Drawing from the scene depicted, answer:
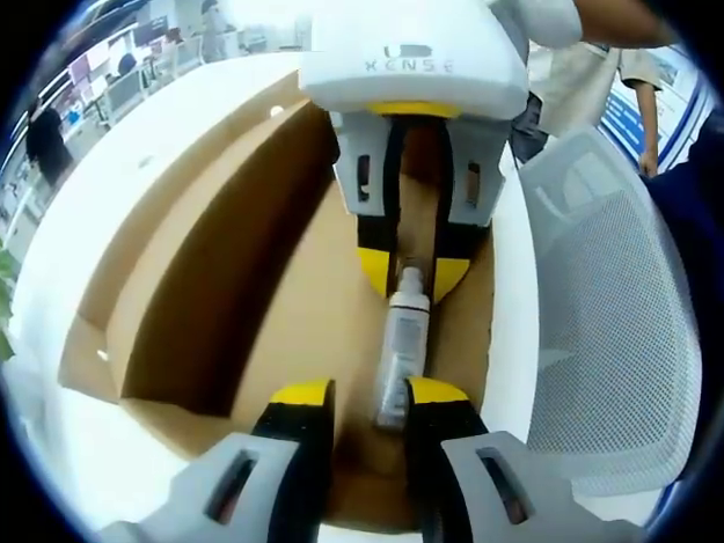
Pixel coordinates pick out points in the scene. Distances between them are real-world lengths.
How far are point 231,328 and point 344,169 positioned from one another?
13.0cm

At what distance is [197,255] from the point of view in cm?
11.3

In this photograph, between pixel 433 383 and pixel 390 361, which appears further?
pixel 390 361

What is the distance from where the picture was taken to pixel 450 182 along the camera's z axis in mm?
112

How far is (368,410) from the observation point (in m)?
0.15

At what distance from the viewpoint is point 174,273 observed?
0.10 m

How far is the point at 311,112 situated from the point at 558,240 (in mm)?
317

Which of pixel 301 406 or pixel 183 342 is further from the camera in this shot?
pixel 183 342

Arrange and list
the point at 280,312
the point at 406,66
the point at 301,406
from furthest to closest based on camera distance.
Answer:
the point at 280,312 → the point at 301,406 → the point at 406,66

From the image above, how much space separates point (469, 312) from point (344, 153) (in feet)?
0.34

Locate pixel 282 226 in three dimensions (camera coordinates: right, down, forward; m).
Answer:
(-0.067, -0.038, 0.195)

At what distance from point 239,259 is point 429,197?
19.0 cm

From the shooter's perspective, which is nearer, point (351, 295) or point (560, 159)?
point (351, 295)

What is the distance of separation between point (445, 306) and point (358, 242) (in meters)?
0.07

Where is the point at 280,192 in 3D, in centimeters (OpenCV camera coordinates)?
(-6.5, -6.3, 18.1)

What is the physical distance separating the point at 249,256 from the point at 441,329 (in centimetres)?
14.3

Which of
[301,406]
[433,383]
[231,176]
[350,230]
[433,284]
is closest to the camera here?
[301,406]

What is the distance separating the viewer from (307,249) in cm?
20.4

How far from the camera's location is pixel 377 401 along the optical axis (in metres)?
0.13

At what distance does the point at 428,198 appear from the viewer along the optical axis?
0.784 ft

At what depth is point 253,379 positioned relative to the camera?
150 mm

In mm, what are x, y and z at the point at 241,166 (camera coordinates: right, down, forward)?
(-76, -66, 129)

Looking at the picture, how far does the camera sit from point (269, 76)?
42.8 cm
